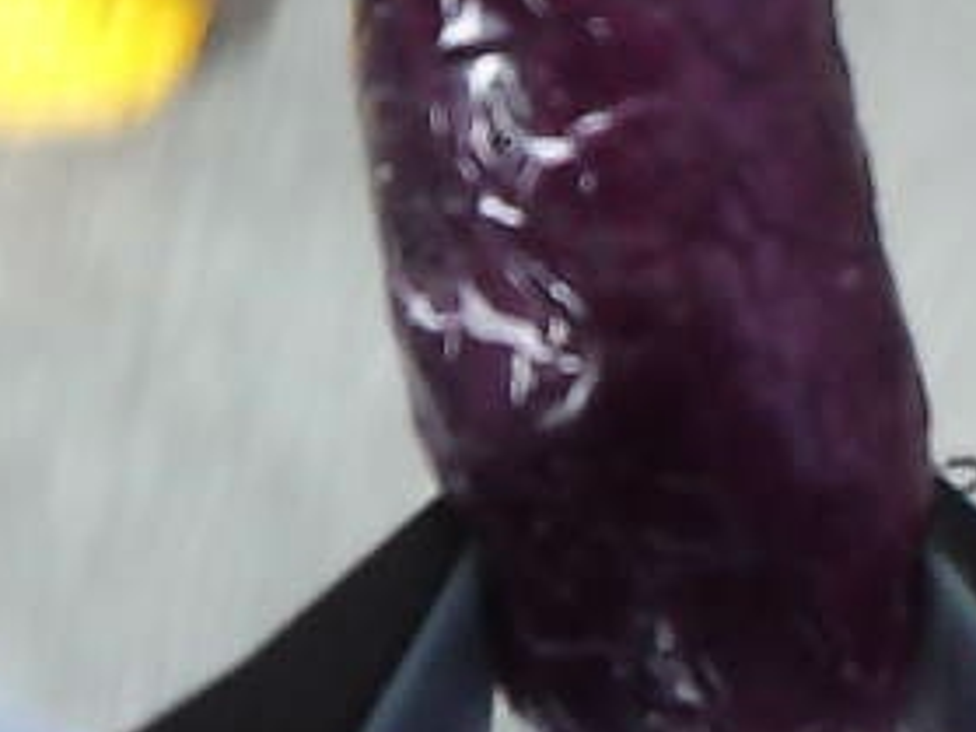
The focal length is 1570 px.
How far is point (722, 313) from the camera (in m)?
0.10
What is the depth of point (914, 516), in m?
0.11
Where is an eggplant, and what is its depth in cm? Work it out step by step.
Position in the image: (638, 281)
Edges: (366, 132), (842, 53)
Size in the image = sqrt((842 - 366)^2 + (132 - 53)^2) = 483 px
Real size: about 3.3 cm
Depth = focal length * real size / size in the image = 1570 * 3.3 / 483 = 10.7 cm
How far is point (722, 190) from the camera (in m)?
0.10
